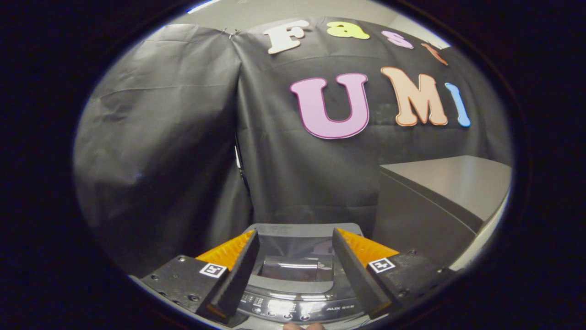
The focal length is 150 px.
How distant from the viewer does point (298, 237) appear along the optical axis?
0.387 metres

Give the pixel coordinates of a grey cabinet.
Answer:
[439, 197]

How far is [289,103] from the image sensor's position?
492 millimetres

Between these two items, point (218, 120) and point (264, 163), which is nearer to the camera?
point (218, 120)

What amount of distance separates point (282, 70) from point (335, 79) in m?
0.204

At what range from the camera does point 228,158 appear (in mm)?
509

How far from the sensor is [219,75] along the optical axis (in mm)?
395

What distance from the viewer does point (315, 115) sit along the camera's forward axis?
19.17 inches

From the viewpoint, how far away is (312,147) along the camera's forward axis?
1.708 ft

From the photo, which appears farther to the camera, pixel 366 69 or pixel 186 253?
pixel 366 69

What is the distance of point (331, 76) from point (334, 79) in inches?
0.78

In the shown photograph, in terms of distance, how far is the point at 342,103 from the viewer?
0.456m

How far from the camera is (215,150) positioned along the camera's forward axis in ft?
1.467

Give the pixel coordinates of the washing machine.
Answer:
(297, 275)

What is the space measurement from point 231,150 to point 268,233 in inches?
14.21

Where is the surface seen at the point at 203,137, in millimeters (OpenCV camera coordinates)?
(-286, -120, 391)

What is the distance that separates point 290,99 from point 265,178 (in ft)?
1.149

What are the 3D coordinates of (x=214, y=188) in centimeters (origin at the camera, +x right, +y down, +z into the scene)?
(-27.3, 6.5, 44.5)
